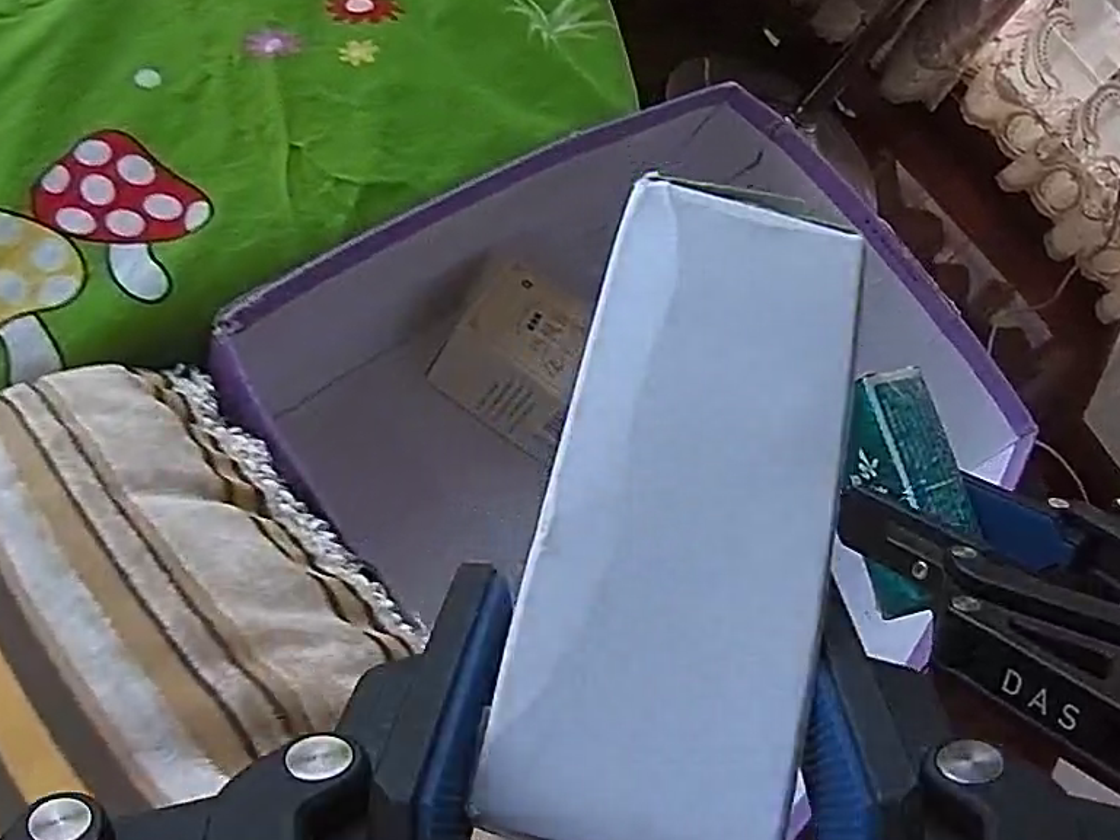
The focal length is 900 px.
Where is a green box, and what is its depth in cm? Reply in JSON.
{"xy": [903, 440], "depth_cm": 24.9}
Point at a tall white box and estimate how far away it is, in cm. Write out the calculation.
Position in the image: (677, 513)
Opposite edges: (543, 498), (828, 557)
Apparent size = sqrt((828 - 543)^2 + (557 - 498)^2) = 291 px
True size ≈ 3.4 cm
Distance = focal length * true size / apparent size = 900 * 3.4 / 291 = 10.5 cm
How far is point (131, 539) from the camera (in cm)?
16.0
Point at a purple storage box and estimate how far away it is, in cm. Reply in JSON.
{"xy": [364, 307], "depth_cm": 33.5}
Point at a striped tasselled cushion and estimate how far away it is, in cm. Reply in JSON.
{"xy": [0, 658], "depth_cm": 12.4}
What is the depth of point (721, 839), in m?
0.084
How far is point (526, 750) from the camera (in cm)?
8.6
